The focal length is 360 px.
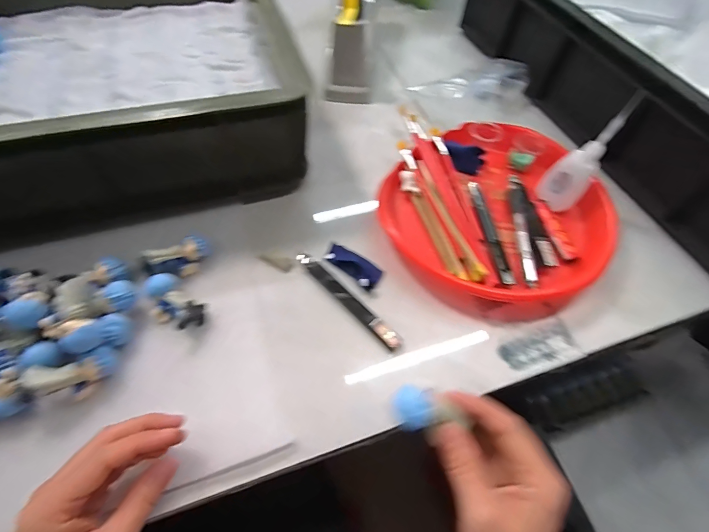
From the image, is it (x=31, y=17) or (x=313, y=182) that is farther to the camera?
(x=31, y=17)

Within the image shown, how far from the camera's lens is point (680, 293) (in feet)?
1.239

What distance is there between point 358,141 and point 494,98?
21.9cm

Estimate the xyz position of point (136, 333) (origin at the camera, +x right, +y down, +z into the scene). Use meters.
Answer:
(-0.195, 0.060, 0.323)

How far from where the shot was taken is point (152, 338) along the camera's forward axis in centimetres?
32.5

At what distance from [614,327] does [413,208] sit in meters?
0.234

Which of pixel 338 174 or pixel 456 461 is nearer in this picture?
pixel 456 461

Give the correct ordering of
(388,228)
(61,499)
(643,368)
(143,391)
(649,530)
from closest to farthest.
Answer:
1. (61,499)
2. (143,391)
3. (388,228)
4. (649,530)
5. (643,368)

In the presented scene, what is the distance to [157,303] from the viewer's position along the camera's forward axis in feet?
1.093

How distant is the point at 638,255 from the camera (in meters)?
0.388

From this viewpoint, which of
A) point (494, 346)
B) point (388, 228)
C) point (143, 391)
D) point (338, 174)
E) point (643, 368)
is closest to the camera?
point (143, 391)

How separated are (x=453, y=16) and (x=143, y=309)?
669 mm

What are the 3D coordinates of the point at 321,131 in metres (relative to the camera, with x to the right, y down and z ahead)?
(-0.042, -0.174, 0.467)

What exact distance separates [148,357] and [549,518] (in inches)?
12.63

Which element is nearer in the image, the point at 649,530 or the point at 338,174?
the point at 338,174

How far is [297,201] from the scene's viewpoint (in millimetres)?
422

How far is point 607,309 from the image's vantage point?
1.192 ft

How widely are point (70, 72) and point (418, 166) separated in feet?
1.557

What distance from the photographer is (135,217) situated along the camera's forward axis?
0.391 m

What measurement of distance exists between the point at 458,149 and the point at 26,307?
456 mm

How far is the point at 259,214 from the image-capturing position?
411mm

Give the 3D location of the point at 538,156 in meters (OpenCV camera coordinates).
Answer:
(0.224, -0.133, 0.440)

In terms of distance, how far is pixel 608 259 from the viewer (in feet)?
1.173
